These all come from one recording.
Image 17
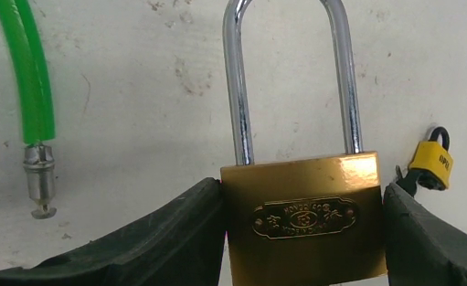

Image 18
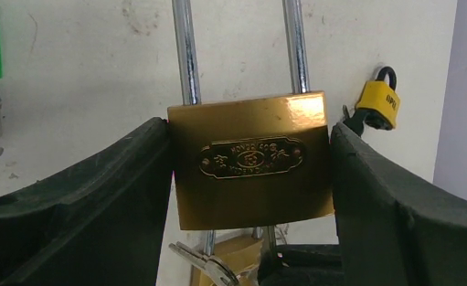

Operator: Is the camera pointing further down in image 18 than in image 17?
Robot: Yes.
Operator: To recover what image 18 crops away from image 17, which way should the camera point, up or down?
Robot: Up.
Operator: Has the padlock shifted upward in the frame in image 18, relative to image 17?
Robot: Yes.
